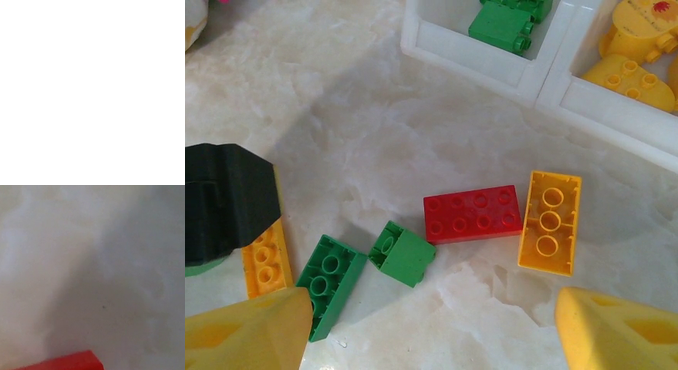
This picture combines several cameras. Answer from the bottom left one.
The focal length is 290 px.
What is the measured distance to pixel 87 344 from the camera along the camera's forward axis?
112mm

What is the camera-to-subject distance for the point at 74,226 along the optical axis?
0.366ft

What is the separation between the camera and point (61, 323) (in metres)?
0.110

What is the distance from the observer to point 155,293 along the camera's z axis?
11.7 cm

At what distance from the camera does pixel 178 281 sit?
0.390 feet

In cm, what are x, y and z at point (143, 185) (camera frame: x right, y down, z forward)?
(1.9, -3.5, 11.7)

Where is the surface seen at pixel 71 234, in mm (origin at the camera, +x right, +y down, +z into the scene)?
(-8, -16, 111)

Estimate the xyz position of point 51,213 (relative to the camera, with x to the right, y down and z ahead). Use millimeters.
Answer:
(-15, -24, 110)

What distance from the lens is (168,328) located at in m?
0.118

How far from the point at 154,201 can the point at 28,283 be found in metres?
0.058

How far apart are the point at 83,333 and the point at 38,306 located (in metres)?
0.020

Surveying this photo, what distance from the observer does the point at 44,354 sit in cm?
10.8

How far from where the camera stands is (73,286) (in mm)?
111

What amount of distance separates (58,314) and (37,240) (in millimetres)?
29

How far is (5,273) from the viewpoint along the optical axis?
4.18 inches

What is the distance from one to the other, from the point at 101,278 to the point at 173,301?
30 mm

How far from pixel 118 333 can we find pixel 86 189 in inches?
2.24
